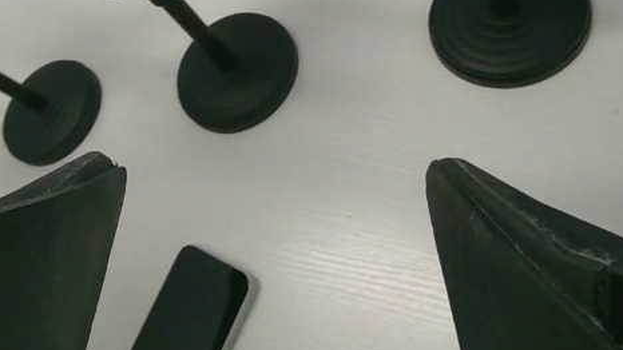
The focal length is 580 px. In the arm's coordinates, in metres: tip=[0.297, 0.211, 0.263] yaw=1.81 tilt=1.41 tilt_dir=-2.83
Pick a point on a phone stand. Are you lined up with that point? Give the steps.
Phone stand: pixel (238, 68)
Spot straight below the gripper: (447, 318)
Gap right in the image ≈ -0.143 m
Gap up in the image ≈ 0.207 m
Image right, in the arm's axes = (cos(yaw), sin(yaw)) = (cos(1.81), sin(1.81)) = (-0.237, 0.972)
Image up, in the arm's axes = (-sin(yaw), cos(yaw)) = (-0.972, -0.237)
Move = gap right * image right + gap up * image up = -0.143 * (-0.237, 0.972) + 0.207 * (-0.972, -0.237) = (-0.167, -0.188) m
Target = tip + move = (0.297, 0.211) + (-0.167, -0.188) = (0.130, 0.023) m
Distance to move = sqrt((-0.167)^2 + (-0.188)^2) = 0.251 m
Lined up (within 0.02 m)? 0.251 >= 0.02, so no
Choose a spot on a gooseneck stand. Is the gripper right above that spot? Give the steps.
Gooseneck stand: pixel (510, 14)
Spot straight below the gripper: (447, 318)
Gap right in the image ≈ 0.075 m
Gap up in the image ≈ 0.197 m
Image right, in the arm's axes = (cos(yaw), sin(yaw)) = (cos(1.81), sin(1.81)) = (-0.237, 0.972)
Image up, in the arm's axes = (-sin(yaw), cos(yaw)) = (-0.972, -0.237)
Move = gap right * image right + gap up * image up = 0.075 * (-0.237, 0.972) + 0.197 * (-0.972, -0.237) = (-0.209, 0.026) m
Target = tip + move = (0.297, 0.211) + (-0.209, 0.026) = (0.088, 0.237) m
Distance to move = sqrt((-0.209)^2 + 0.026^2) = 0.211 m
Lined up (within 0.02 m)? 0.211 >= 0.02, so no
